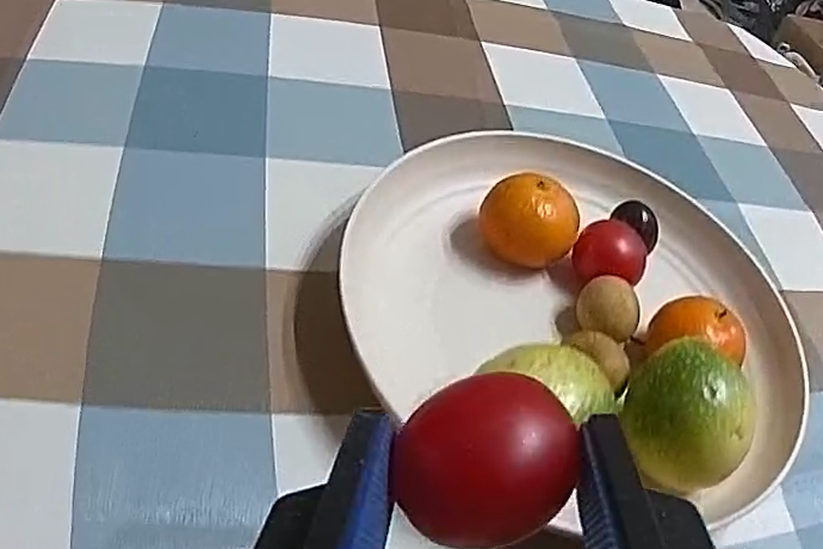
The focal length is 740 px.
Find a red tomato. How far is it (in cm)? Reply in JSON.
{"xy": [489, 456], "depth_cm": 11.2}
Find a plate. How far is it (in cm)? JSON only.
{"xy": [429, 300], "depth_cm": 28.5}
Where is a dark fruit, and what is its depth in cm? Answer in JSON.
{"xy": [635, 214], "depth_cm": 32.7}
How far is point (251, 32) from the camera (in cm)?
38.0
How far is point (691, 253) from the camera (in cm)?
34.6
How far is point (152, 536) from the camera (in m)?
0.190
